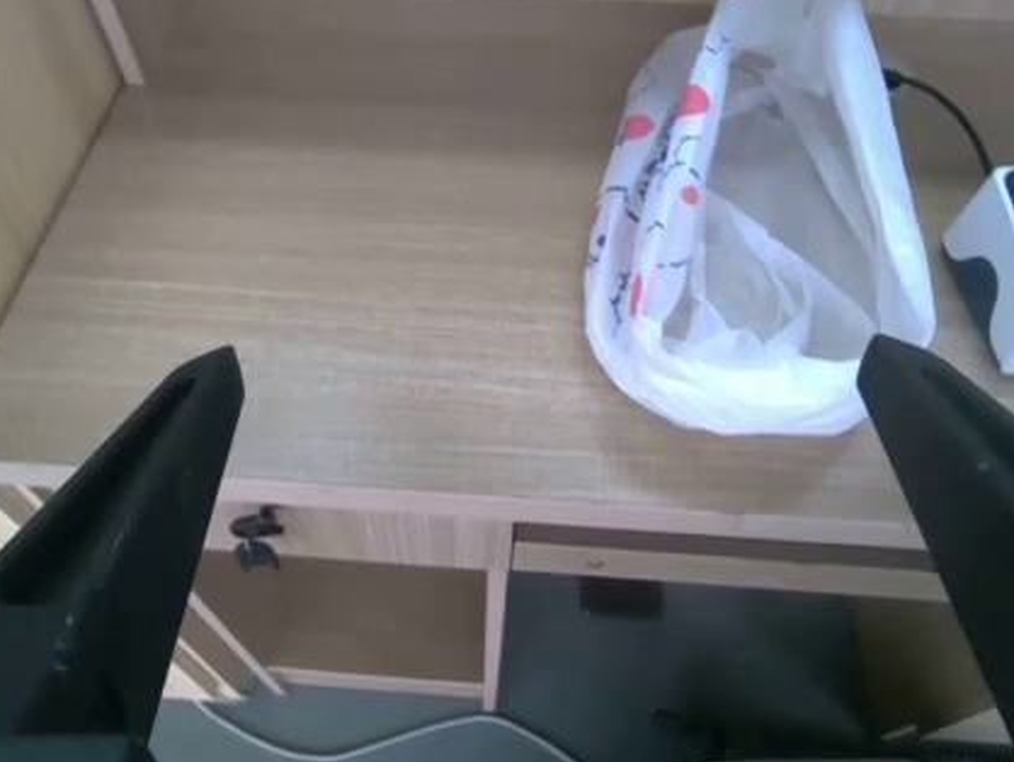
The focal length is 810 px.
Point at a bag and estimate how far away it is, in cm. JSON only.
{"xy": [753, 219], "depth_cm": 52.3}
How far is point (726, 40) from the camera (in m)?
0.504
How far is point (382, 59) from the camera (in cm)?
63.4
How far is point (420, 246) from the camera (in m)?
0.524
